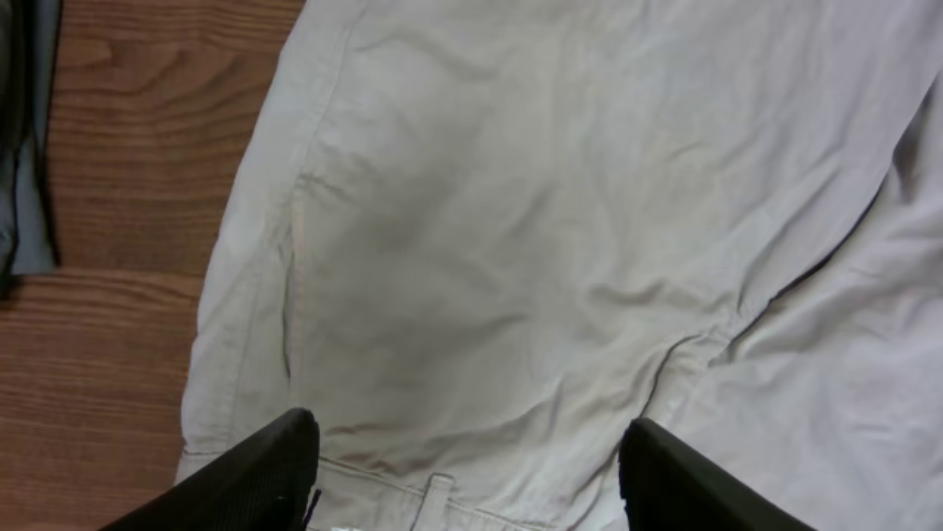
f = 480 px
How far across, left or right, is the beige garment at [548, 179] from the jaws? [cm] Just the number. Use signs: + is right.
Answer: 4.2
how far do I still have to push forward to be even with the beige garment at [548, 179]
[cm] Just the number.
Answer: 18.9
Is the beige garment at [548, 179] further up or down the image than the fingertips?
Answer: up
